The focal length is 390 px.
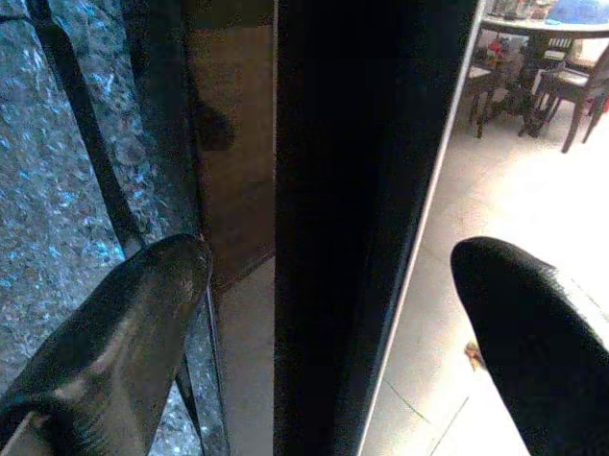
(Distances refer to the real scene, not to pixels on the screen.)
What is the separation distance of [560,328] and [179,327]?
70 millimetres

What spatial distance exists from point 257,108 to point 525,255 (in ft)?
0.22

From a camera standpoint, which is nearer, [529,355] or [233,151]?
[529,355]

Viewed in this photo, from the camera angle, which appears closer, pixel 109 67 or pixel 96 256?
pixel 109 67

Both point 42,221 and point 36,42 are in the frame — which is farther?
point 42,221

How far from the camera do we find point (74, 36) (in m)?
0.08

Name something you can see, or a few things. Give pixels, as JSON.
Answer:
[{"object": "black fridge door", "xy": [361, 188]}, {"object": "dining table", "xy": [535, 25]}]

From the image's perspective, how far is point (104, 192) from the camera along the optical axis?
0.342ft

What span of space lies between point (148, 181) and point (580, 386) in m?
0.10

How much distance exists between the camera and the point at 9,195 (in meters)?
0.11

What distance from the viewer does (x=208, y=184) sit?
0.10 meters

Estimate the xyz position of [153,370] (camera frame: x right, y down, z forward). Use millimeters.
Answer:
(-27, 25, 69)

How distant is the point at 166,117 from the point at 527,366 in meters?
0.10

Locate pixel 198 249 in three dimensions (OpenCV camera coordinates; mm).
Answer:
(-24, 5, 88)

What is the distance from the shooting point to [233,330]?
4.89 inches

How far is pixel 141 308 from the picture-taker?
0.07 m

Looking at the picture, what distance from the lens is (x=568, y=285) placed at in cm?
6.8

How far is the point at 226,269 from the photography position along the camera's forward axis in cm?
11.3
